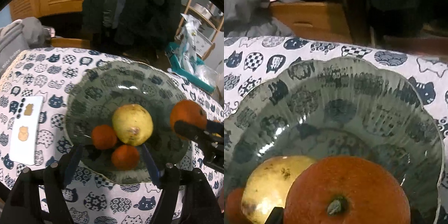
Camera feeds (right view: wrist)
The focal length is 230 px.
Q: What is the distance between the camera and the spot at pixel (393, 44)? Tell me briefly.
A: Depth: 67.0 cm.
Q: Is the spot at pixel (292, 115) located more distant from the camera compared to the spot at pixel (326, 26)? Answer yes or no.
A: no
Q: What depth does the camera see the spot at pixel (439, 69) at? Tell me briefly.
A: Maybe 24.5 cm.
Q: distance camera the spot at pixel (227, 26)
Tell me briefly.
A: Its depth is about 70.1 cm.
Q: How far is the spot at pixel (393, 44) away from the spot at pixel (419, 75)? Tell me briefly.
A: It's about 45.6 cm.
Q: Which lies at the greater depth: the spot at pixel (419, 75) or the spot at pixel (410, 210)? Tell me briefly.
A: My answer is the spot at pixel (419, 75).
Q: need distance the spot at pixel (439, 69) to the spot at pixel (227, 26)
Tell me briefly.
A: It's about 70.9 cm.
